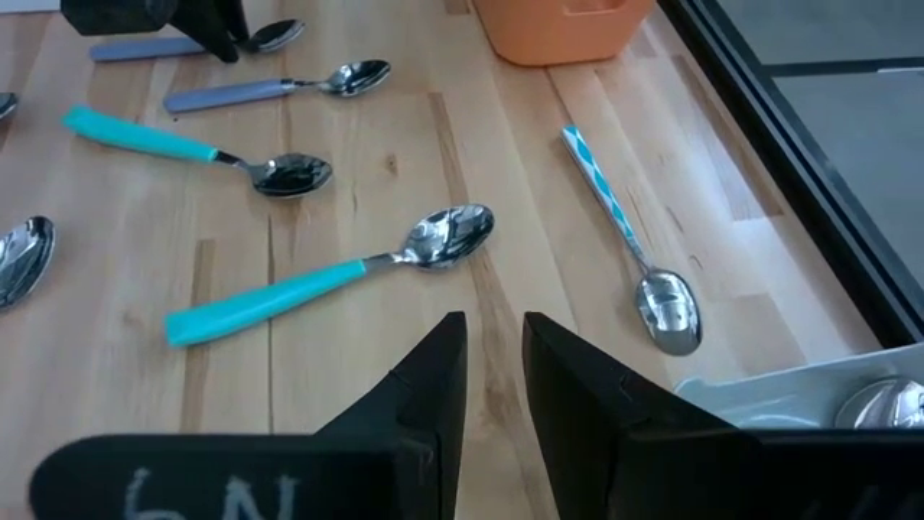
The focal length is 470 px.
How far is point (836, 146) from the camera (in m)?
1.56
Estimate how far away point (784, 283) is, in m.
0.30
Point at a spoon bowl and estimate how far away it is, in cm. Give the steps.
Position in the image: (26, 244)
Endpoints: (27, 220), (27, 295)
Apparent size = 295 - 220 = 75 px
Actual size ≈ 4.4 cm
Distance from the camera = focal length × actual size / apparent size = 470 × 4.4 / 75 = 27.6 cm
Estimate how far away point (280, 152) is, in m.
0.33
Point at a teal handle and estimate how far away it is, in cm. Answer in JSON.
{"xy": [220, 318], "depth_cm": 25.3}
